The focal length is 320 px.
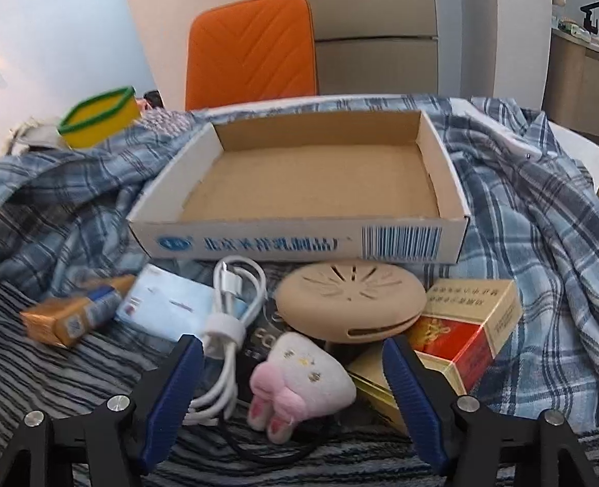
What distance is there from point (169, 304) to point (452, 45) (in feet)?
5.537

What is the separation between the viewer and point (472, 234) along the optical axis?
0.688 ft

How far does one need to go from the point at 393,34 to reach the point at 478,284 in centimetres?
100.8

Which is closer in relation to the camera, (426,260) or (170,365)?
(170,365)

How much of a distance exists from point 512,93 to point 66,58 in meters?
3.185

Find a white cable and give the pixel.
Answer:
(231,316)

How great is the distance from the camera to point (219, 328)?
15.4 cm

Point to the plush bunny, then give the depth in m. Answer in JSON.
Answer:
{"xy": [301, 381], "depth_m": 0.123}

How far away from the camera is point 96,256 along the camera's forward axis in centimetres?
27.3

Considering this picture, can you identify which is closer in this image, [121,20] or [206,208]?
[206,208]

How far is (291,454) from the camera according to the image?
0.117m

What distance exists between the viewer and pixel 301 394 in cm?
12.0

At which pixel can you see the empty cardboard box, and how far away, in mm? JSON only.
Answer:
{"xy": [309, 238], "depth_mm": 204}

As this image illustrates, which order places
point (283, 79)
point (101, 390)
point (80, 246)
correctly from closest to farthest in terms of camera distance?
point (101, 390)
point (80, 246)
point (283, 79)

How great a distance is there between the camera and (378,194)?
0.266 metres

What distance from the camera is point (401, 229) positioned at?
0.187 meters

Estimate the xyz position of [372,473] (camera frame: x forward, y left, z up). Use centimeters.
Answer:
(9.6, -2.9, -8.8)

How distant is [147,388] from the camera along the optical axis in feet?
0.247

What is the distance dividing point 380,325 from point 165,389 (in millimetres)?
93

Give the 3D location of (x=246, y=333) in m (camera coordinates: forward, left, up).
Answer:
(0.173, 0.030, -0.051)

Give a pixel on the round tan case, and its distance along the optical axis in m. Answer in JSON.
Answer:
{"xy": [350, 306], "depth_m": 0.144}
